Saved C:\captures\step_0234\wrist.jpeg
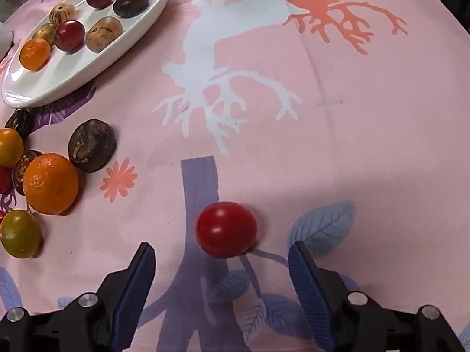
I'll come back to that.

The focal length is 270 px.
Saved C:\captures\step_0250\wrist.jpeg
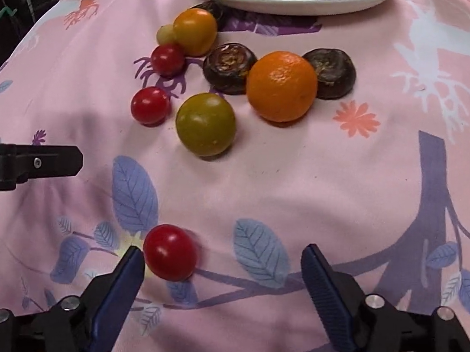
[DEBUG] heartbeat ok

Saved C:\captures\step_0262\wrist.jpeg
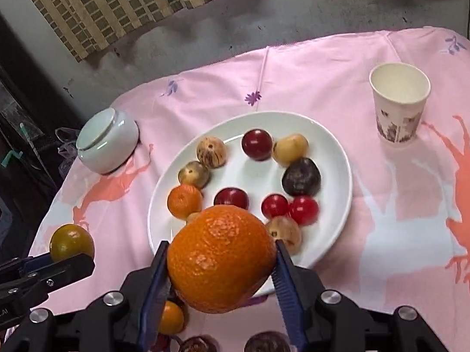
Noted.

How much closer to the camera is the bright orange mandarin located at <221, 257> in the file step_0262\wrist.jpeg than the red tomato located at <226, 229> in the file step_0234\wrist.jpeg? 0.038 meters
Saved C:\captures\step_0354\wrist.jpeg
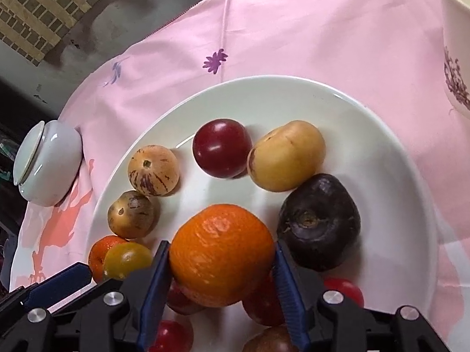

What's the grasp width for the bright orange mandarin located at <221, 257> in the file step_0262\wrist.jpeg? about 0.046 meters
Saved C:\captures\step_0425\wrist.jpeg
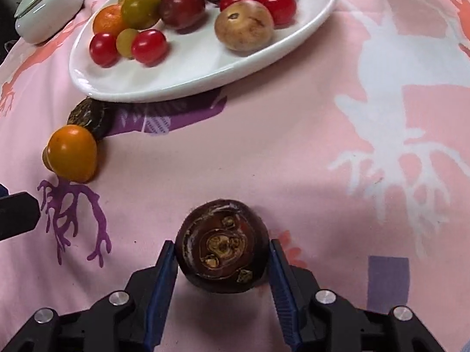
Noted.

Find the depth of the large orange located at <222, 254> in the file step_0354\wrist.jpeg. about 0.098 meters
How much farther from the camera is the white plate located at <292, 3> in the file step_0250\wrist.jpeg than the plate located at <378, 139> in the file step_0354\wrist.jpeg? 0.060 meters
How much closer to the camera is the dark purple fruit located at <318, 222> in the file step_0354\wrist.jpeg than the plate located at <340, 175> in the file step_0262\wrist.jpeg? 0.152 meters
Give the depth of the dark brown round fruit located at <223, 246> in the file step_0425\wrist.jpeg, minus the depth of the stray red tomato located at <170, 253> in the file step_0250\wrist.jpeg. -0.026 meters
